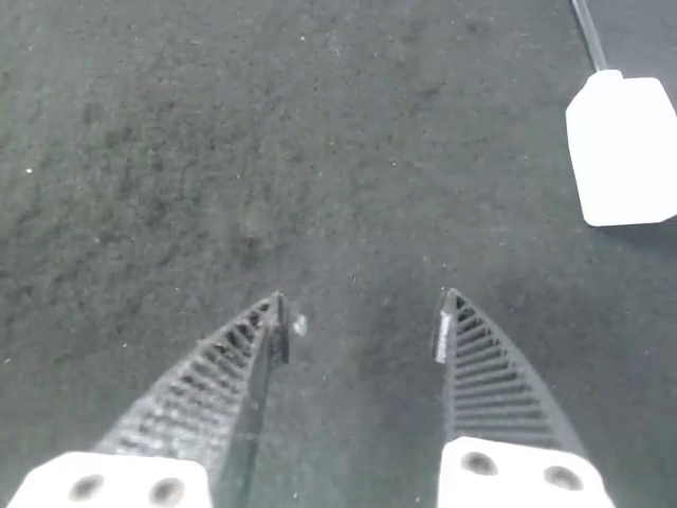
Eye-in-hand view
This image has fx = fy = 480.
Looking through the camera, the white socket block at <624, 148> is about 15.9 centimetres away.
The distance separating pixel <358, 230> and pixel <98, 316> is roughly 9.9 centimetres.
Ranking pixel <75, 484> and pixel <628, 84> by depth, the farther comes out as pixel <628, 84>.
Relative to the camera, pixel <127, 308> sits at a depth of 17.4 centimetres.
Pixel <201, 302> lies at roughly 17.3 centimetres from the camera.
A straight line from pixel <127, 308> to the white socket block at <624, 148> would be 18.0 centimetres long.
From where the picture was taken, pixel <358, 230> is about 17.6 centimetres away.
